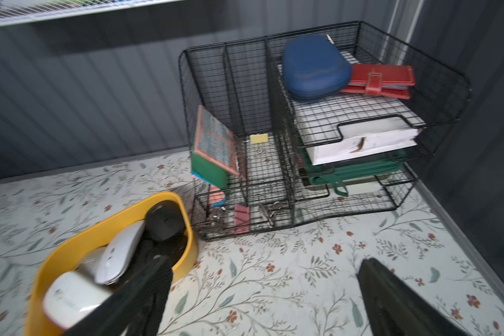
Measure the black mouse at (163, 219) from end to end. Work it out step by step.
Physical size ~ 7.4 cm
Edges: (145, 227), (181, 213)
Size in the image = sqrt((181 - 145)**2 + (227 - 213)**2) = 39 px
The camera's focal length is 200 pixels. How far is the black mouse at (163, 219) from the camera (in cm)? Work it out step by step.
Depth = focal length * physical size / size in the image = 200 * 7.4 / 39 = 37.9 cm
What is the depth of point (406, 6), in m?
0.43
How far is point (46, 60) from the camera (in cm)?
42.5
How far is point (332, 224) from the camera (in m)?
0.41
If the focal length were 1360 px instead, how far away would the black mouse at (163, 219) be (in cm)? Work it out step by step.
Depth = focal length * physical size / size in the image = 1360 * 7.4 / 39 = 258.1 cm
